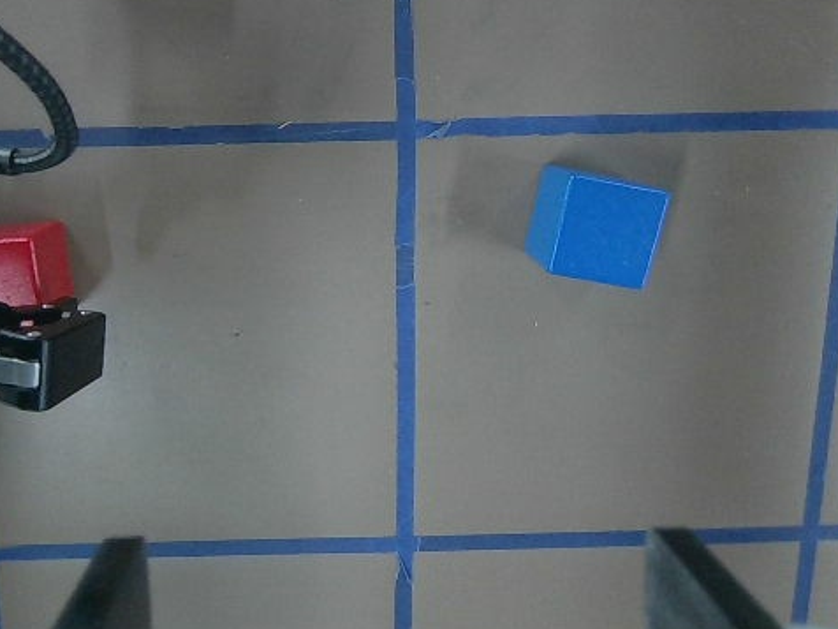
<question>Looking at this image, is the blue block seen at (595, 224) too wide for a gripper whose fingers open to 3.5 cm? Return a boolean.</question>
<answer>true</answer>
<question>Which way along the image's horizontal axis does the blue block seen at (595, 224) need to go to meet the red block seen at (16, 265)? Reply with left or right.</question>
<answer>left</answer>
